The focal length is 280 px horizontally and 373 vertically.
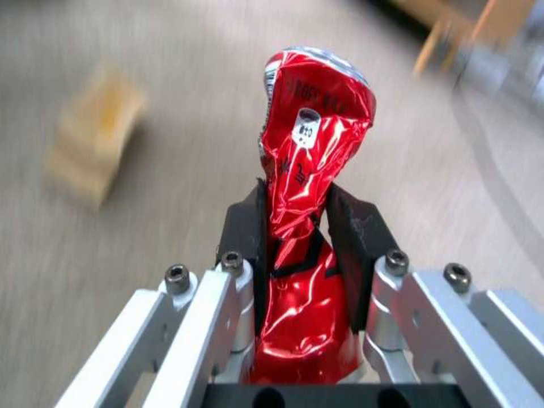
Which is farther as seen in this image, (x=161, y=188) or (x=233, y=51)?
(x=233, y=51)

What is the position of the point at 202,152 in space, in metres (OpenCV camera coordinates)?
(-0.129, -0.068, 0.508)

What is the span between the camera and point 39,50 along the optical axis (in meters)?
0.550

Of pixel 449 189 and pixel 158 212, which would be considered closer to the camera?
pixel 158 212

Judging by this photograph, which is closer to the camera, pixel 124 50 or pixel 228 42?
pixel 124 50

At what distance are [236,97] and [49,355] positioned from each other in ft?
1.663

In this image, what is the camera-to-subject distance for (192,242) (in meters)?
0.389

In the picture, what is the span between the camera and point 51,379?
0.257 m

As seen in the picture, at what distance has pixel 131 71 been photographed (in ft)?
1.950

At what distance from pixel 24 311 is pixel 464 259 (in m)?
0.690

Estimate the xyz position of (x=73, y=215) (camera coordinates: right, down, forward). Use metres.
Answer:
(-0.261, 0.013, 0.362)

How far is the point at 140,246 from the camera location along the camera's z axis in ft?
1.191

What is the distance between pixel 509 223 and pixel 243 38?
0.832 meters

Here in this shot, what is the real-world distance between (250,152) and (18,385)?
404 millimetres

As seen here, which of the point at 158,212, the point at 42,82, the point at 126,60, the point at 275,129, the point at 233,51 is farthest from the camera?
the point at 233,51

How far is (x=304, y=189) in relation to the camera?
113 mm

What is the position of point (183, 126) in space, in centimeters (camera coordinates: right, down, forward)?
(-17.2, -11.1, 53.8)

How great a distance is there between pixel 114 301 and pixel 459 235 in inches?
25.62

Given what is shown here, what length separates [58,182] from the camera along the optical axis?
383 millimetres

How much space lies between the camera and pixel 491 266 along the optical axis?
562 millimetres

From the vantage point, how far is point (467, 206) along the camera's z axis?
680mm

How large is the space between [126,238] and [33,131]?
0.724ft

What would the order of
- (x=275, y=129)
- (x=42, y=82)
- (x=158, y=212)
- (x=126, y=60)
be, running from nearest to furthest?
(x=275, y=129) < (x=158, y=212) < (x=42, y=82) < (x=126, y=60)
